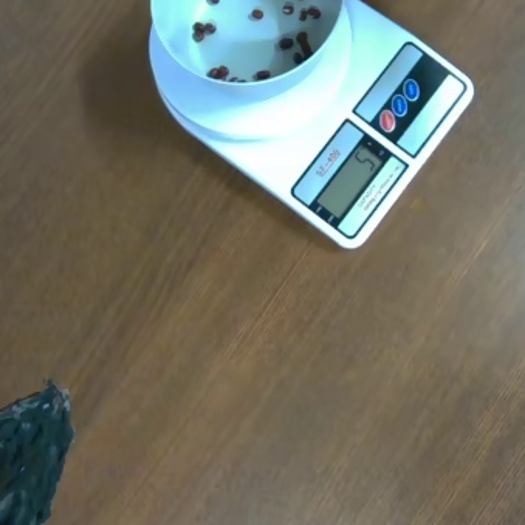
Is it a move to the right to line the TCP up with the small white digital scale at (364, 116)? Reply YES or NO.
YES

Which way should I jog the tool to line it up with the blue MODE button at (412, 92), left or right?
right

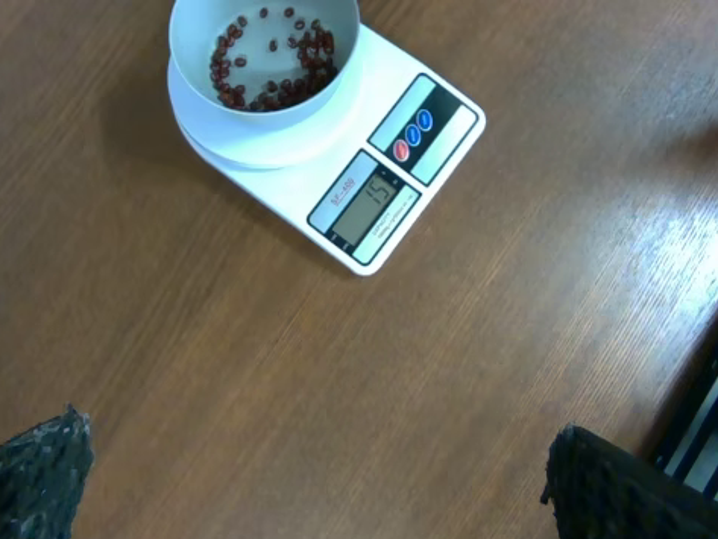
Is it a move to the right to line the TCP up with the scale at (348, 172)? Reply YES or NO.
YES

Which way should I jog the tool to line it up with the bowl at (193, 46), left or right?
left

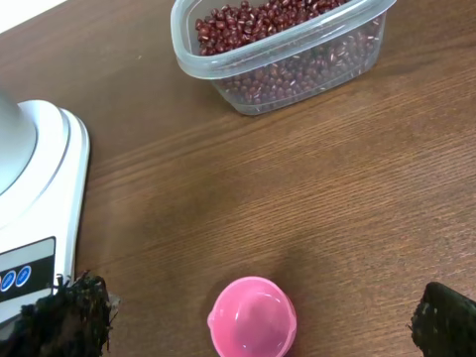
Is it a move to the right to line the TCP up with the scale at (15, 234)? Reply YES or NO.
NO

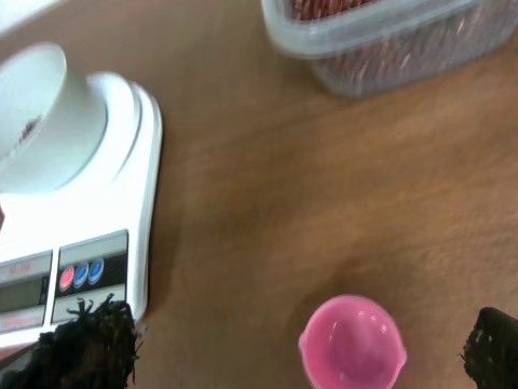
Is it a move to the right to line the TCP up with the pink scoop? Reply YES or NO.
YES

